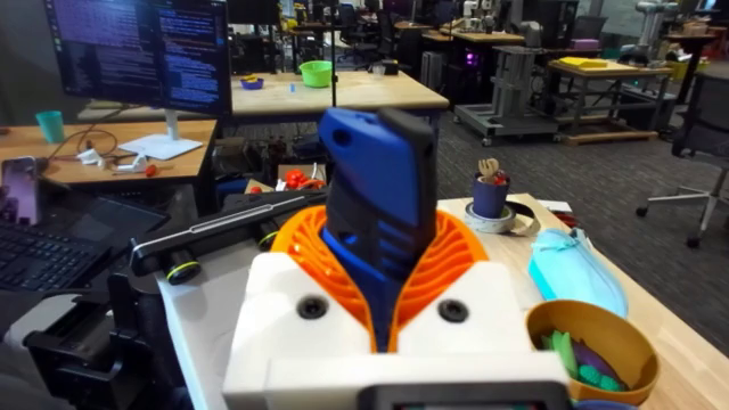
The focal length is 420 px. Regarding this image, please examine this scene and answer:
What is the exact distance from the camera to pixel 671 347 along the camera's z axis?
59.7 centimetres

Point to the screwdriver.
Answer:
[376,216]
